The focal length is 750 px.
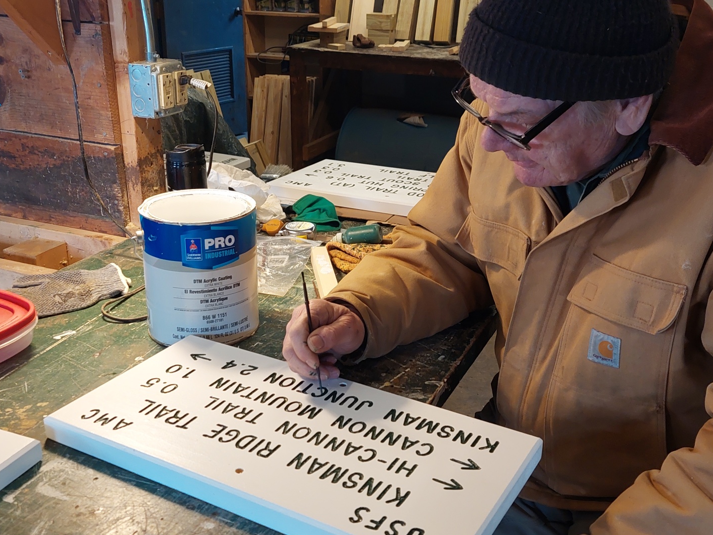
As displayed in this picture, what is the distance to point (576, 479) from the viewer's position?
3.56 feet

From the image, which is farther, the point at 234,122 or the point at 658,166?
the point at 234,122

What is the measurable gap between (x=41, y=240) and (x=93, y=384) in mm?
977

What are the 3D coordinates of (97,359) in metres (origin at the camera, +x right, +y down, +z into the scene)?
(-0.38, 0.13, 1.08)

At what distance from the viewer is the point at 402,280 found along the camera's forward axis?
1171mm

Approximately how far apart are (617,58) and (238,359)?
1.99 feet

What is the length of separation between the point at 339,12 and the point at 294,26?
0.55 metres

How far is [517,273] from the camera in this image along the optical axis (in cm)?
112

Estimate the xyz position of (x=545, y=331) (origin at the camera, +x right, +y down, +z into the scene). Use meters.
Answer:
(0.27, 0.09, 1.07)

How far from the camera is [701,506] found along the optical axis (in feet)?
2.73

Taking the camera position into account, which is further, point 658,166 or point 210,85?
point 210,85

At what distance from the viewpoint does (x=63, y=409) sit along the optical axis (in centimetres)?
89

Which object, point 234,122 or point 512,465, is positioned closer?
point 512,465

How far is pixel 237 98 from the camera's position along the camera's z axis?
5.84 m

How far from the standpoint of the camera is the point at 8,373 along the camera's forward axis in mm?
1039

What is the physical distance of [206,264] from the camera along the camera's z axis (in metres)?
1.04

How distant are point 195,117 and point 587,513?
2535 millimetres

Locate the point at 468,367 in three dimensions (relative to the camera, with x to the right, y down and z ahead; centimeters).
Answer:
(17, 15, 115)

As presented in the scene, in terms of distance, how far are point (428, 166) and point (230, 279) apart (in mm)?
3464

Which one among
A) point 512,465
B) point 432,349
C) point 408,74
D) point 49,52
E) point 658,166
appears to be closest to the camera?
point 512,465

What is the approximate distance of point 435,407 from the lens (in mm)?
931

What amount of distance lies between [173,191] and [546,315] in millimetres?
628

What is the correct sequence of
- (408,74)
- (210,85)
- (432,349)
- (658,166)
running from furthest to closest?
(408,74)
(210,85)
(432,349)
(658,166)
